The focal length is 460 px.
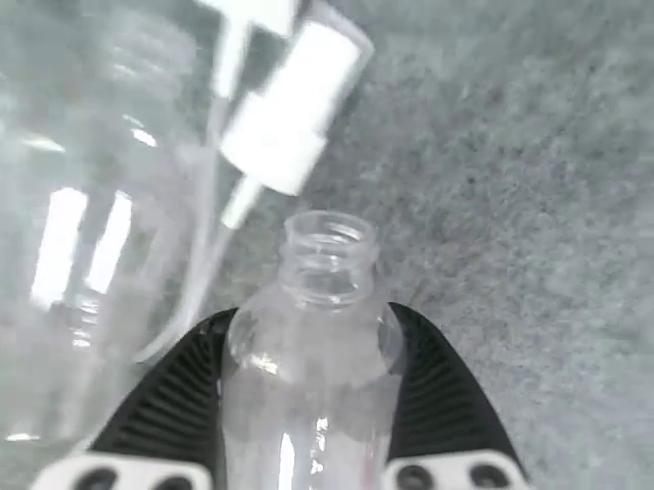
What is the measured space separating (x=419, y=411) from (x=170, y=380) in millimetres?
51

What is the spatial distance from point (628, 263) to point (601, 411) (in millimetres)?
61

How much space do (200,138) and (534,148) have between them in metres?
0.094

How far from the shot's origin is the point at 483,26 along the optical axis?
0.119 meters

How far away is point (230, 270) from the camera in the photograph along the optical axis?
0.145m

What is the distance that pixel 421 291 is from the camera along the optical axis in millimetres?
150

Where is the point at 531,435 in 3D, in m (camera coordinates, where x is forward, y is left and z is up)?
(0.174, -0.074, -0.071)

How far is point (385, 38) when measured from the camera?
0.394 ft

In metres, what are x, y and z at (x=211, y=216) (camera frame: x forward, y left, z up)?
(0.137, 0.037, 0.009)

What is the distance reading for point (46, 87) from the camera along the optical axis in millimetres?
123

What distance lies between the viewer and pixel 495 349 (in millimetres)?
159

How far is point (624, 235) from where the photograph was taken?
143 mm

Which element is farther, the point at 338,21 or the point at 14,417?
the point at 14,417

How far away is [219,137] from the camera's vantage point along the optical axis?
0.420 ft

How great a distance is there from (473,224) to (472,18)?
0.185ft
